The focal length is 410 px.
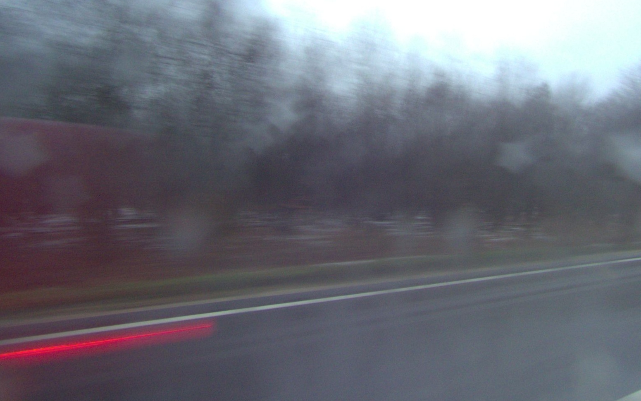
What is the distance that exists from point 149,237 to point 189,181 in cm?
33

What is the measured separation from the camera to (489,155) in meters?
19.4

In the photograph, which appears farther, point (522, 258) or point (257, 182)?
point (522, 258)

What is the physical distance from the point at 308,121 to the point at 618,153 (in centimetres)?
2255

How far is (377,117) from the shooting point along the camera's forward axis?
14.6 meters

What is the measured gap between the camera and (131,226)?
1.99 meters

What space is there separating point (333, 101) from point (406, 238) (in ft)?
18.1

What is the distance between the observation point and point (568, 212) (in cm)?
1761

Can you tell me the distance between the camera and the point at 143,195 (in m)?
2.06

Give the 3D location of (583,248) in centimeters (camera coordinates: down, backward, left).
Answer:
(126, -1061, -718)

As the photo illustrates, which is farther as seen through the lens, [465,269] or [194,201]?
[465,269]

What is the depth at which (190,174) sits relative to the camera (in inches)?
85.6

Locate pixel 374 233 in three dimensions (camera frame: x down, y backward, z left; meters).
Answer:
(1.02, -13.06, -1.76)

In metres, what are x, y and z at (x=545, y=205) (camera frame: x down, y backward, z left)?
(0.22, -18.09, -10.41)

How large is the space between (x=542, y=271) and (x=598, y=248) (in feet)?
15.2

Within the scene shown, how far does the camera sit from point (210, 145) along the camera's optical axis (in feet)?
7.50

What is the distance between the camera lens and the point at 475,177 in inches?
864

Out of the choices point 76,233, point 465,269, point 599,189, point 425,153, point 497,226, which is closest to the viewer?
point 76,233

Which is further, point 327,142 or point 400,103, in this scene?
point 400,103

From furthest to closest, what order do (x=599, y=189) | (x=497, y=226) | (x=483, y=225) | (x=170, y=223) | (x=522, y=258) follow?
(x=599, y=189) > (x=483, y=225) > (x=497, y=226) > (x=522, y=258) > (x=170, y=223)

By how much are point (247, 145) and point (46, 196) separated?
0.95m

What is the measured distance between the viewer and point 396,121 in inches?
646

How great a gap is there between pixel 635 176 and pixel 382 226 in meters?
22.5
